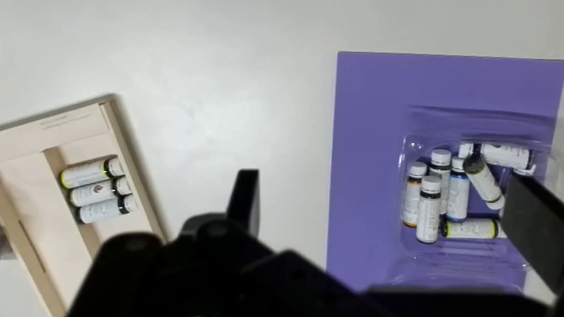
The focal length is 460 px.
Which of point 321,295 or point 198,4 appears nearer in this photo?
point 321,295

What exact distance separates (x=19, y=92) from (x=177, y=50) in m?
0.20

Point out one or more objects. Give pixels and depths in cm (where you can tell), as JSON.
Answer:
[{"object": "bowl", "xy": [458, 249], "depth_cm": 58.0}, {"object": "lid", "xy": [458, 281]}]

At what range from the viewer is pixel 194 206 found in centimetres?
58.9

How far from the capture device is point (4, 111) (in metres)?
0.56

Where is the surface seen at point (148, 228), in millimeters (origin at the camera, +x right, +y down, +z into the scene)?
(-171, 89, 598)

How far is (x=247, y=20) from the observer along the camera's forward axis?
51.0cm

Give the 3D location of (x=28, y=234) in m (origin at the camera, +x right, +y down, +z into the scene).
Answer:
(-0.330, 0.098, 0.613)

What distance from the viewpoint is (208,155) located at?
56.5 cm

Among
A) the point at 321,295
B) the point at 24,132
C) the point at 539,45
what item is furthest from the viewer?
the point at 24,132

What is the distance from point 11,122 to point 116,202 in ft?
0.53

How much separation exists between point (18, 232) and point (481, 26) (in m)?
0.62

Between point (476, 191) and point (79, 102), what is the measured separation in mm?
490

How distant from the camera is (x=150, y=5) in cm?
51.2

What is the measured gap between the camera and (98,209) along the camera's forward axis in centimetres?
57.5

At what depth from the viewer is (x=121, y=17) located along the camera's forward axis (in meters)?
0.52

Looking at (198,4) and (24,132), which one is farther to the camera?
(24,132)

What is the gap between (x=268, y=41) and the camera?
51.5 cm
